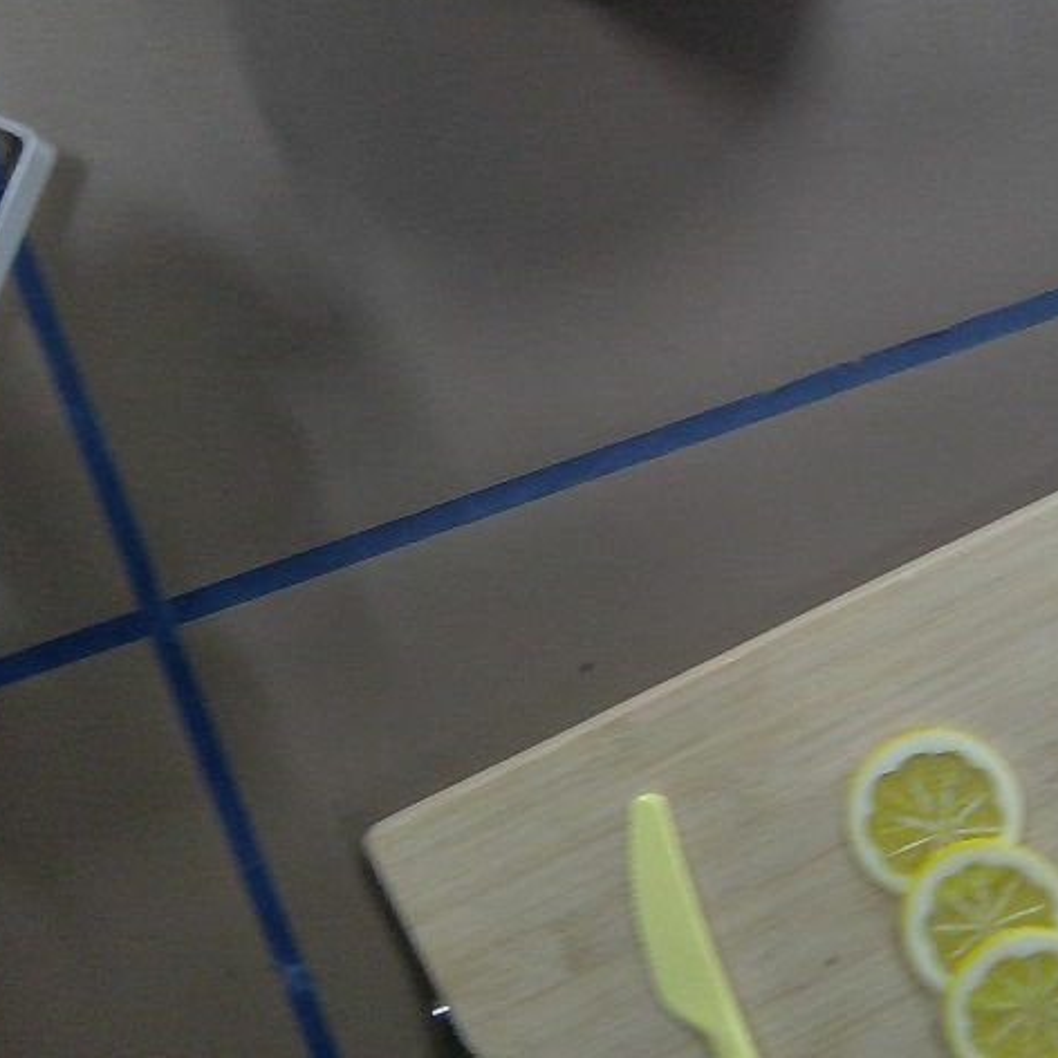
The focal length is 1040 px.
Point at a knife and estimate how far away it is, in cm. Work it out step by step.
Position in the image: (678, 940)
Edge pixels: (642, 945), (706, 923)
Size in the image = sqrt((706 - 642)^2 + (945 - 923)^2) = 68 px
Actual size ≈ 2.3 cm
Distance = focal length * actual size / size in the image = 1040 * 2.3 / 68 = 35.2 cm
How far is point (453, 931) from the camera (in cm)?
35.2
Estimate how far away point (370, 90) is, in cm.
37.7
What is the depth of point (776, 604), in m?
0.370
